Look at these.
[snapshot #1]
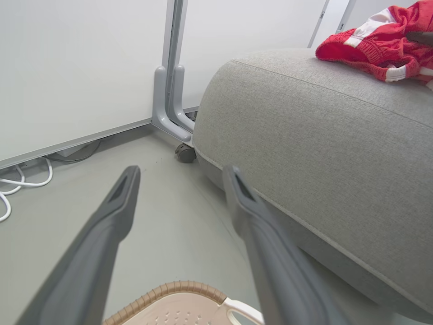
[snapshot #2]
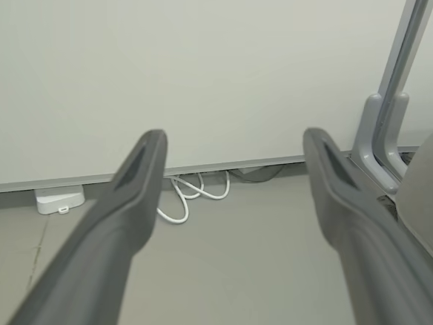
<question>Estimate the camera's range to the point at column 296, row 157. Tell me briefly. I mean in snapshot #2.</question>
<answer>Estimated at 87.6 cm.</answer>
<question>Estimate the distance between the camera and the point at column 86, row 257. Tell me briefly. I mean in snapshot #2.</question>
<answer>About 7.3 cm from the camera.</answer>
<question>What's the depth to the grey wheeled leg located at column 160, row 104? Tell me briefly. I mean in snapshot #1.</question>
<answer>Somewhere near 68.6 cm.</answer>
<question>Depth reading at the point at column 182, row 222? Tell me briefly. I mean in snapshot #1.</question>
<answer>Maybe 49.8 cm.</answer>
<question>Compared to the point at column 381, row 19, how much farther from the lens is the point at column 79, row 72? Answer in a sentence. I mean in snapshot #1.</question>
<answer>The point at column 79, row 72 is 7.2 cm farther back.</answer>
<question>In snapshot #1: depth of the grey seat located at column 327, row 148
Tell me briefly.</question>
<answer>34.1 cm or so.</answer>
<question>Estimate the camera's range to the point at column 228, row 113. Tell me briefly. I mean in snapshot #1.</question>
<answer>43.2 cm from the camera.</answer>
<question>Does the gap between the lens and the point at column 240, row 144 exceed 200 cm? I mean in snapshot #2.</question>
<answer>nope</answer>
